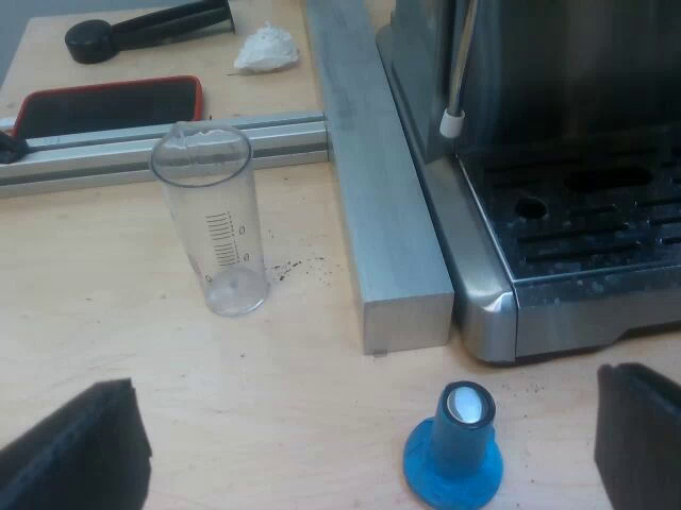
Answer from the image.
- closer to camera (the blue tamper seen at (x=454, y=446) vs the metal bar seen at (x=378, y=181)): the blue tamper
- farther object (the crumpled white tissue seen at (x=266, y=48) | the aluminium rail seen at (x=96, y=156)): the crumpled white tissue
- estimated width of the crumpled white tissue seen at (x=266, y=48): 5.2 cm
